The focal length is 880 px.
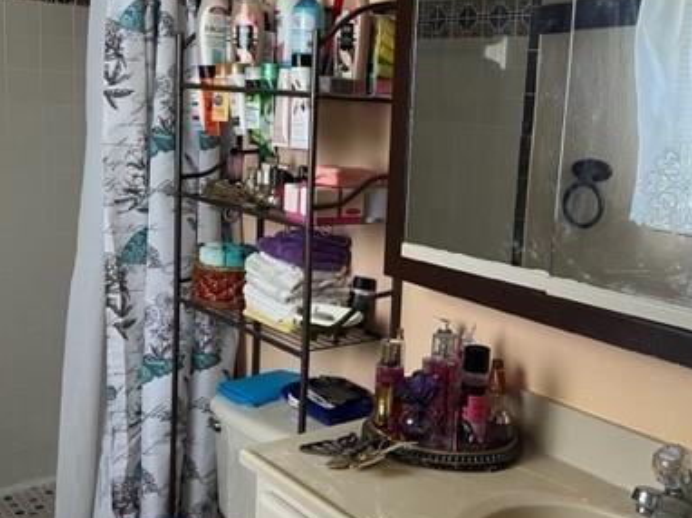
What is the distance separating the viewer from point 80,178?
3117 mm

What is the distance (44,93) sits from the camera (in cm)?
300

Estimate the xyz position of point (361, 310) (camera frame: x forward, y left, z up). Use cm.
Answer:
(184, -3, -11)

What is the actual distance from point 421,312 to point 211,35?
2.70 ft

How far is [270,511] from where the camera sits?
4.69 ft

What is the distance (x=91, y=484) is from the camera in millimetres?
2402

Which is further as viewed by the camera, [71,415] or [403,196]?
[71,415]

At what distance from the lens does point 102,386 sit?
237cm

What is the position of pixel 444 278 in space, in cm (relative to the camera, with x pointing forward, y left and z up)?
(160, -18, -3)

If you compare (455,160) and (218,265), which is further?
(218,265)

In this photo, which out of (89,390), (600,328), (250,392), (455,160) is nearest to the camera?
(600,328)

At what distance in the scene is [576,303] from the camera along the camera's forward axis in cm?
136

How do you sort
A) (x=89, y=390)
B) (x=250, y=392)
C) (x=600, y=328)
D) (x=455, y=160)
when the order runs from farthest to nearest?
(x=89, y=390) > (x=250, y=392) > (x=455, y=160) > (x=600, y=328)

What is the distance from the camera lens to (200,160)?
2270mm

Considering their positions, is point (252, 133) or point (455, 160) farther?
point (252, 133)

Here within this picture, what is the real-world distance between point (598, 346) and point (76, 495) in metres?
1.57

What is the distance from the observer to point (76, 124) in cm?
307

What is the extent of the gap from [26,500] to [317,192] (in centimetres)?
197

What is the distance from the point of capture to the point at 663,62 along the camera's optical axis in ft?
4.22

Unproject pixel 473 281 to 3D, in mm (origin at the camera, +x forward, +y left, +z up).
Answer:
(1541, -225, -40)

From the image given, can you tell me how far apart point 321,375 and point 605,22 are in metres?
1.04

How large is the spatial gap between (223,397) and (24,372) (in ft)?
4.66

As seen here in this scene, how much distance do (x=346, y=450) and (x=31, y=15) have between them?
2.10m
